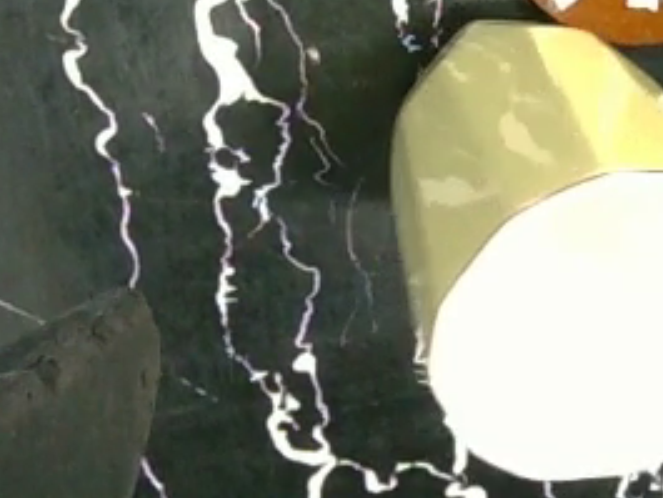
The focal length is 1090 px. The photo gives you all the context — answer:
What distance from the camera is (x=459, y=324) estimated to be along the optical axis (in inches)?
8.79

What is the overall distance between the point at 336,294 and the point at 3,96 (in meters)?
0.11

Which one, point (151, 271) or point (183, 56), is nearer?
point (183, 56)

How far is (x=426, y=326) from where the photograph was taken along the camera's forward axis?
233mm

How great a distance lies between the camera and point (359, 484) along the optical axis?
1.256 ft

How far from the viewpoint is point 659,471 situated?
1.351 ft

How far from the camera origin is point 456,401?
0.766ft

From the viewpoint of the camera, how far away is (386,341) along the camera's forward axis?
357 mm

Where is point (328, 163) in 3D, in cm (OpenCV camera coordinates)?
(0.0, -2.5, 32.4)

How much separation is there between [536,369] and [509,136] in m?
0.05

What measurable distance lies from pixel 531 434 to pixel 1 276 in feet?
0.53

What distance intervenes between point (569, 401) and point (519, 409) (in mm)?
12

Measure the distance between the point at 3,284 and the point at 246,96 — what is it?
87 mm

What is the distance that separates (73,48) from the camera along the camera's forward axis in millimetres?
294

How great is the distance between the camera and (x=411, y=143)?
10.92 inches

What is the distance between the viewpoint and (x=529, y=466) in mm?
246

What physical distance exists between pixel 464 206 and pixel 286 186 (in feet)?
0.33

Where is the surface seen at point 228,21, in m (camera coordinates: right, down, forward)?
(-0.027, -0.062, 0.298)

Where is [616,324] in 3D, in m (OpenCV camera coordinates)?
(0.062, 0.016, 0.229)
